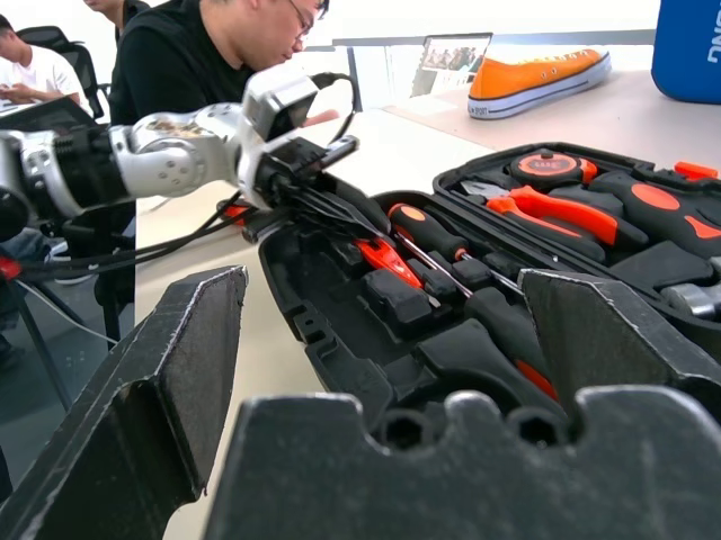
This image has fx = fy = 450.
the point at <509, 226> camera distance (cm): 30.4
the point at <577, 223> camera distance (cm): 30.8
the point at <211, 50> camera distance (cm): 90.2
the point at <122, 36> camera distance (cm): 82.7
